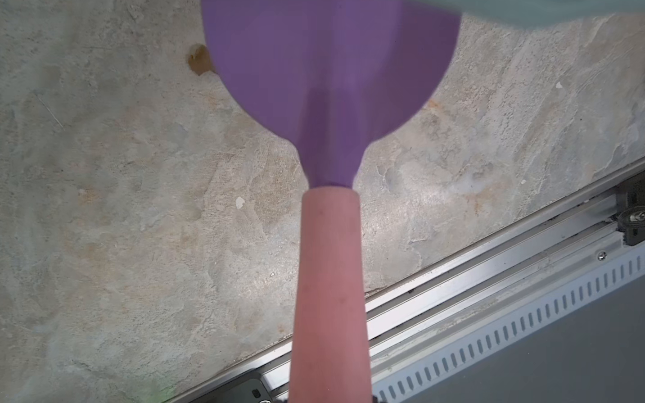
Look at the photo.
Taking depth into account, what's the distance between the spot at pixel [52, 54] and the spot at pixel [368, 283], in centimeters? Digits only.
28.3
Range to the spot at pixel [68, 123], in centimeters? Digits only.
22.5
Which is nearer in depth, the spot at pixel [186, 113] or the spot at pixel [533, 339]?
spot at pixel [186, 113]
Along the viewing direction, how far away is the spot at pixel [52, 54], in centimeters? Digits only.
21.7
